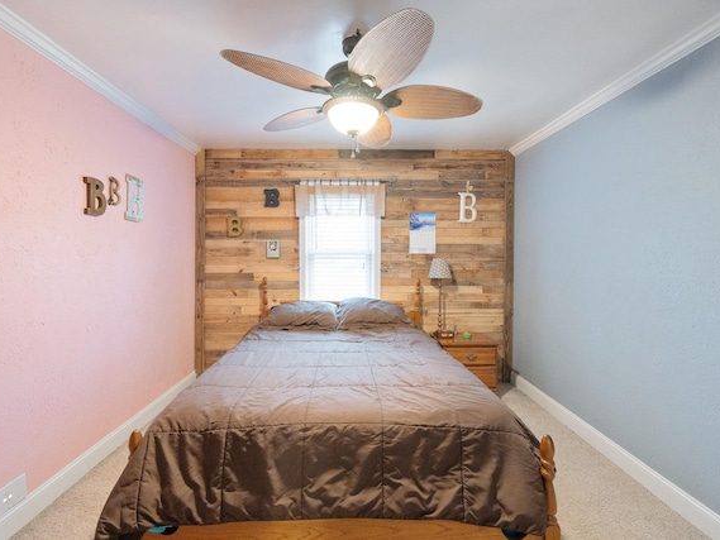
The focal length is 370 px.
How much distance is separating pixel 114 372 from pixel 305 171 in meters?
2.40

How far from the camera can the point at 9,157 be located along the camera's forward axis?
65.7 inches

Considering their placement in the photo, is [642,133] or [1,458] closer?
[1,458]

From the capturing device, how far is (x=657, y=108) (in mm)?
2124

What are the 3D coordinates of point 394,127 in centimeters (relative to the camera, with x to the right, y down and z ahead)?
(28, -121, 315)

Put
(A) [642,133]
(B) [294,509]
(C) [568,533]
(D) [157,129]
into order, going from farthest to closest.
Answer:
(D) [157,129] > (A) [642,133] > (C) [568,533] > (B) [294,509]

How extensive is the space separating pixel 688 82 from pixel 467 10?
1.24 m

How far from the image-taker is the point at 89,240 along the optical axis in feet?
7.27

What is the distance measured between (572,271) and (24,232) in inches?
136

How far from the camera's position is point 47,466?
6.21ft

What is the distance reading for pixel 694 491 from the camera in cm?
189

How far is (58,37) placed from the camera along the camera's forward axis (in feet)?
5.95

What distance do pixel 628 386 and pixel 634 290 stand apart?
1.94 feet

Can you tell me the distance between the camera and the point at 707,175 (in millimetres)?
1839

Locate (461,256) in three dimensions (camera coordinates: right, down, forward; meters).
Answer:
(1.03, -0.14, 3.85)

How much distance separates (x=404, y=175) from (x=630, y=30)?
7.00ft

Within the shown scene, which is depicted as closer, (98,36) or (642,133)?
(98,36)

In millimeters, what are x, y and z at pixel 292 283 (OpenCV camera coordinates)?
(-692, 142, 3774)

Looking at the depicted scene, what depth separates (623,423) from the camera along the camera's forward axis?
2.36 m

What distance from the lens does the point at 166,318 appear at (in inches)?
125

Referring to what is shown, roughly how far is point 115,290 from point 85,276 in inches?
12.4

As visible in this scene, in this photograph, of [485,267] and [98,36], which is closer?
[98,36]

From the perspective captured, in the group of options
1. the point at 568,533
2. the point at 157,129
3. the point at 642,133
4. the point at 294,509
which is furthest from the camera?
the point at 157,129
